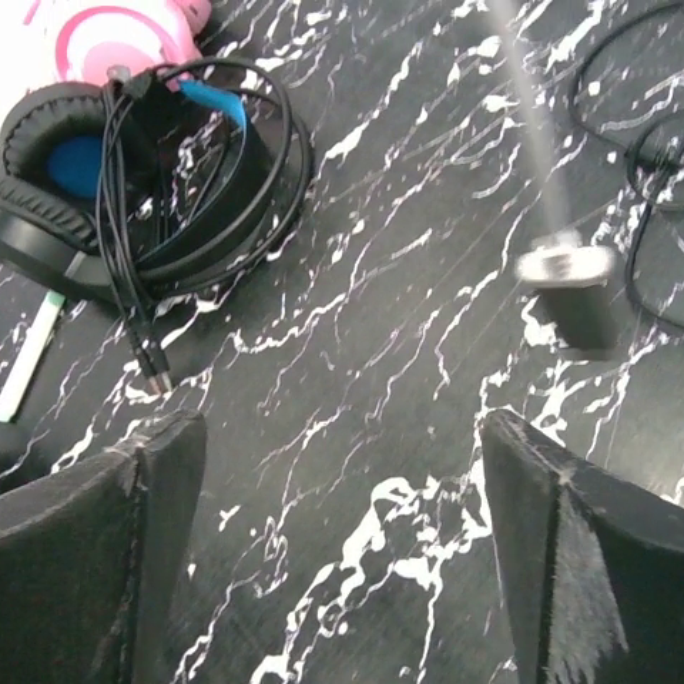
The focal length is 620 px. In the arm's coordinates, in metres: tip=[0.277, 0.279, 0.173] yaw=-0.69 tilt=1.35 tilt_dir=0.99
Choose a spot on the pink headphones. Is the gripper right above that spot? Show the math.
Pink headphones: at (134, 34)
Where the gripper would land: (503, 524)
Gap right in the image ~ -0.206 m
Gap up in the image ~ 0.344 m
Image right, in the arm's axes = (cos(yaw), sin(yaw)) = (cos(-0.69), sin(-0.69)) = (0.771, -0.637)
Image up, in the arm's axes = (-sin(yaw), cos(yaw)) = (0.637, 0.771)
Move = gap right * image right + gap up * image up = -0.206 * (0.771, -0.637) + 0.344 * (0.637, 0.771) = (0.060, 0.396) m
Goal = tip + move = (0.277, 0.279) + (0.060, 0.396) = (0.337, 0.675) m
Distance to move = sqrt(0.060**2 + 0.396**2) = 0.401 m
Lined up (within 0.02 m)? 0.401 >= 0.02, so no
